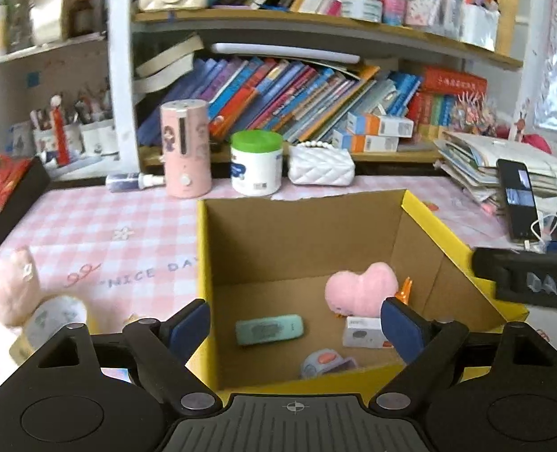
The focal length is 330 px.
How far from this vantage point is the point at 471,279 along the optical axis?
0.268m

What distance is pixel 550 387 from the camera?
0.049 m

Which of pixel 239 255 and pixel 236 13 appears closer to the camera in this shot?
pixel 239 255

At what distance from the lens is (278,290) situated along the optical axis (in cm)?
39.6

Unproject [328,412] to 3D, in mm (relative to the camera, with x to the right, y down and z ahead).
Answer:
(9, 36, 57)

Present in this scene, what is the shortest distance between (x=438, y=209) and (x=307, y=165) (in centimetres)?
26.8

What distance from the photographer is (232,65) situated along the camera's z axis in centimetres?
63.5

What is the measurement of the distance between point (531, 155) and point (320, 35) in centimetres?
54.9

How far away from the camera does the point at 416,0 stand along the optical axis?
550 mm

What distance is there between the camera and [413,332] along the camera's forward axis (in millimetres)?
104

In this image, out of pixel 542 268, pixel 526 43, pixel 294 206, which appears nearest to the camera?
pixel 542 268

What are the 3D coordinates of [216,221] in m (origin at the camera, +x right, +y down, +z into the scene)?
(-0.065, -0.005, 0.348)

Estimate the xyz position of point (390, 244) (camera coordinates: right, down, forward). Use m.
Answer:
(0.144, 0.024, 0.413)

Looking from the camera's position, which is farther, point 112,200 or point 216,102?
point 216,102

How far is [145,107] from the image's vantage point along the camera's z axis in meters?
0.649

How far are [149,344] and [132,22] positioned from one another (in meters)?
0.616

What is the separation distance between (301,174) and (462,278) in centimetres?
39.1

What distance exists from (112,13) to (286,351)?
1.980 feet

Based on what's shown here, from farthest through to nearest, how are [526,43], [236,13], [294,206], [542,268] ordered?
[526,43], [236,13], [294,206], [542,268]

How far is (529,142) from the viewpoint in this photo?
73.5 cm

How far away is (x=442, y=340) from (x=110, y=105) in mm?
878

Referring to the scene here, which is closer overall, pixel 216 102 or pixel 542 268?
pixel 542 268

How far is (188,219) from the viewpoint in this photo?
526mm
